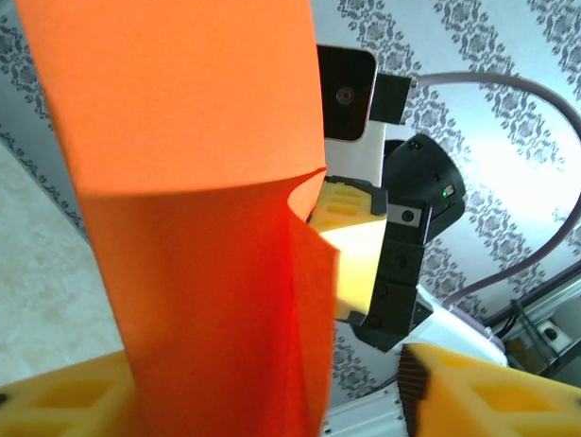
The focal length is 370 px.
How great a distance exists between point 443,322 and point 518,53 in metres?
0.356

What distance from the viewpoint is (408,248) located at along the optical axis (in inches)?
7.12

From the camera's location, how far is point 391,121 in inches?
7.06

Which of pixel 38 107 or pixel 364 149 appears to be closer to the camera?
pixel 364 149

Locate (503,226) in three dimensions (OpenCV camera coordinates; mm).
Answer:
(288, 11, 501)

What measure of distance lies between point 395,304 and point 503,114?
1.348ft

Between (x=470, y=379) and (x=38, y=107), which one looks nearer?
(x=470, y=379)

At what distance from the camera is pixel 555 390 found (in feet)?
0.217

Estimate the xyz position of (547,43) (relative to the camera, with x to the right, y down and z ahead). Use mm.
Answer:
(314, -214, 453)

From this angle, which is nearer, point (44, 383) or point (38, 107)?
point (44, 383)

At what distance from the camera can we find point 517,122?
47.6 centimetres

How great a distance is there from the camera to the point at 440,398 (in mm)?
70

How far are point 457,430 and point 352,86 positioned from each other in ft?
0.486

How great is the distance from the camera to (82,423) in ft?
0.183

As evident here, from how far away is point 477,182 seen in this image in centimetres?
49.2

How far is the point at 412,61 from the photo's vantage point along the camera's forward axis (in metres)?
0.472

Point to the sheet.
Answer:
[201, 231]
